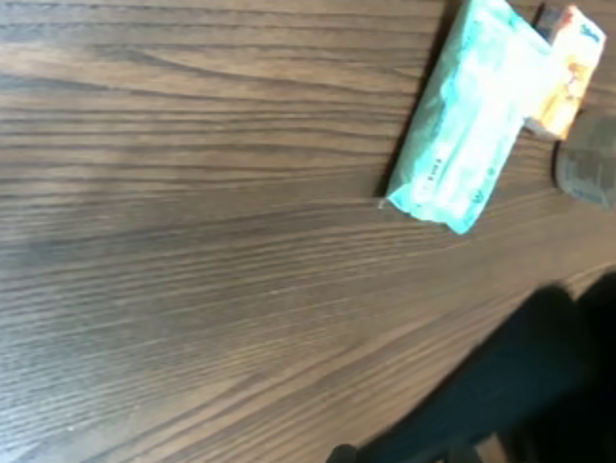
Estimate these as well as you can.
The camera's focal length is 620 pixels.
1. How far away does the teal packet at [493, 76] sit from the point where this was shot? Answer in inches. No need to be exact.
14
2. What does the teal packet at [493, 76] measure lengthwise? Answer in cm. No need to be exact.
13
